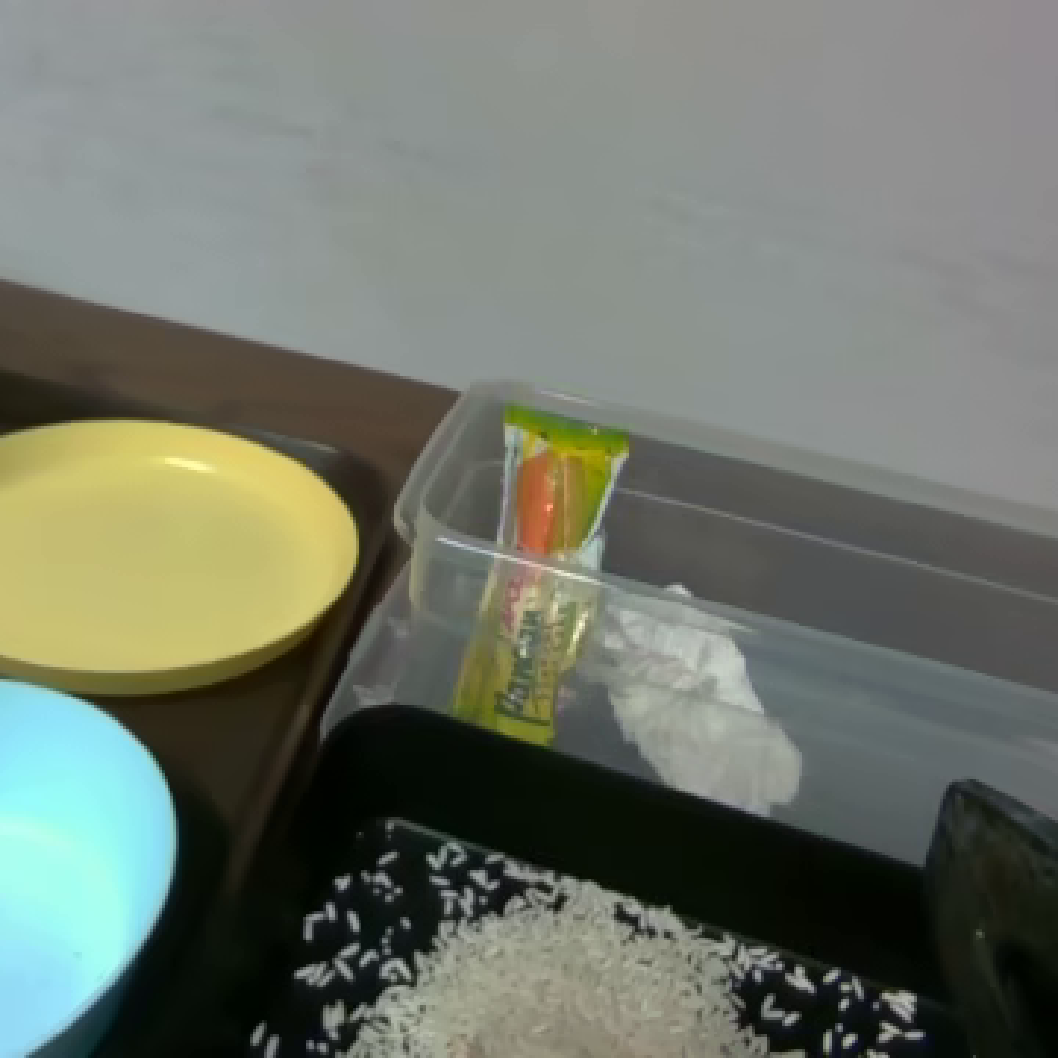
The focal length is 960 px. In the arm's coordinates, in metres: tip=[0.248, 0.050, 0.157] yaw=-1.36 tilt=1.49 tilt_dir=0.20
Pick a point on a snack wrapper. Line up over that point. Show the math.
Snack wrapper: at (568, 454)
Where the gripper would land: below the image
Gap right in the image ≈ 0.054 m
Gap up in the image ≈ 0.254 m
Image right, in the arm's axes = (cos(yaw), sin(yaw)) = (cos(-1.36), sin(-1.36)) = (0.209, -0.978)
Image up, in the arm's axes = (-sin(yaw), cos(yaw)) = (0.978, 0.209)
Move = gap right × image right + gap up × image up = 0.054 × (0.209, -0.978) + 0.254 × (0.978, 0.209) = (0.260, 0.000) m
Target = tip + move = (0.248, 0.050) + (0.260, 0.000) = (0.508, 0.050) m
Length of the move = √(0.260² + 0.000²) = 0.260 m
Lined up already (within 0.02 m)? 0.260 ≥ 0.02, so no
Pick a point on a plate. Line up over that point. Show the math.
Plate: at (124, 553)
Where the gripper would land: below the image
Gap right in the image ≈ -0.116 m
Gap up in the image ≈ 0.279 m
Image right, in the arm's axes = (cos(yaw), sin(yaw)) = (cos(-1.36), sin(-1.36)) = (0.209, -0.978)
Image up, in the arm's axes = (-sin(yaw), cos(yaw)) = (0.978, 0.209)
Move = gap right × image right + gap up × image up = -0.116 × (0.209, -0.978) + 0.279 × (0.978, 0.209) = (0.249, 0.172) m
Target = tip + move = (0.248, 0.050) + (0.249, 0.172) = (0.497, 0.222) m
Length of the move = √(0.249² + 0.172²) = 0.303 m
Lined up already (within 0.02 m)? 0.303 ≥ 0.02, so no
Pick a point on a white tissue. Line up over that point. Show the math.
White tissue: at (718, 750)
Where the gripper would land: below the image
Gap right in the image ≈ 0.114 m
Gap up in the image ≈ 0.184 m
Image right, in the arm's axes = (cos(yaw), sin(yaw)) = (cos(-1.36), sin(-1.36)) = (0.209, -0.978)
Image up, in the arm's axes = (-sin(yaw), cos(yaw)) = (0.978, 0.209)
Move = gap right × image right + gap up × image up = 0.114 × (0.209, -0.978) + 0.184 × (0.978, 0.209) = (0.204, -0.073) m
Target = tip + move = (0.248, 0.050) + (0.204, -0.073) = (0.452, -0.023) m
Length of the move = √(0.204² + (-0.073)²) = 0.217 m
Lined up already (within 0.02 m)? 0.217 ≥ 0.02, so no
